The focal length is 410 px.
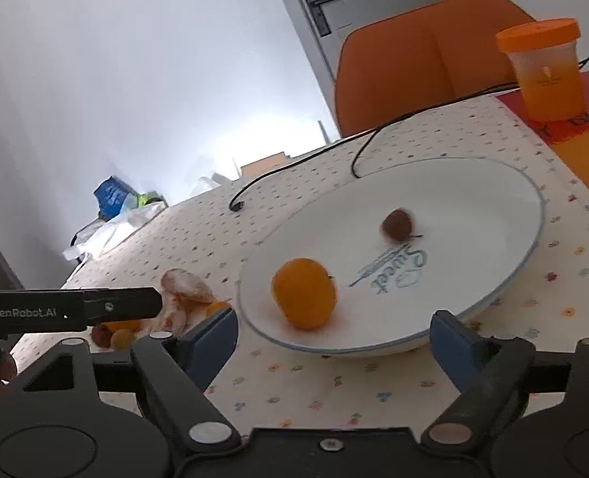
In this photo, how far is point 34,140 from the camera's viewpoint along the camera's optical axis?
2050mm

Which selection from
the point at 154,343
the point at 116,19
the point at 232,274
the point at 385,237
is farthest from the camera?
the point at 116,19

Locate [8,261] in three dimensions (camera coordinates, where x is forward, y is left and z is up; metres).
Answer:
(2.543, 2.178, -0.198)

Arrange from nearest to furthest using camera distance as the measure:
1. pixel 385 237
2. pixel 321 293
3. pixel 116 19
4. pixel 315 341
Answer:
pixel 315 341 < pixel 321 293 < pixel 385 237 < pixel 116 19

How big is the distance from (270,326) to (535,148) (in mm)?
283

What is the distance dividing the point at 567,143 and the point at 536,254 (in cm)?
18.3

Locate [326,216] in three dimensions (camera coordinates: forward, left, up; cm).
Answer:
(33.5, -2.6, 1.8)

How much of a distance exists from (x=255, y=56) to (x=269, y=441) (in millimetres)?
1852

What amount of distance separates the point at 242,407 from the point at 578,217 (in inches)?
9.60

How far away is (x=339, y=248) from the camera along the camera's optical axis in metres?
0.32

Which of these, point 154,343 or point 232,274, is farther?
point 232,274

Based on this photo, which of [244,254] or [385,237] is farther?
[244,254]

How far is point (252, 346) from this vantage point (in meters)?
0.28

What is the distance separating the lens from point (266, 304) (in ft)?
0.85

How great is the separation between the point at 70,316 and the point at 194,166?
6.216ft

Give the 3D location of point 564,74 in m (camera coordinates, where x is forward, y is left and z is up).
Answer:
(0.337, -0.283, 0.173)

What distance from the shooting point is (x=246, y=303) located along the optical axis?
25.2 cm

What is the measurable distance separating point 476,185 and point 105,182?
2047 mm

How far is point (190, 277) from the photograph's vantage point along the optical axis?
0.34 meters

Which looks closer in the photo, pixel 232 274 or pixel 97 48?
pixel 232 274

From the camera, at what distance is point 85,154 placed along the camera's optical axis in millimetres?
2051

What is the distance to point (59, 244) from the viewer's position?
7.858 ft

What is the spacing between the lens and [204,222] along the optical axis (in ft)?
1.84
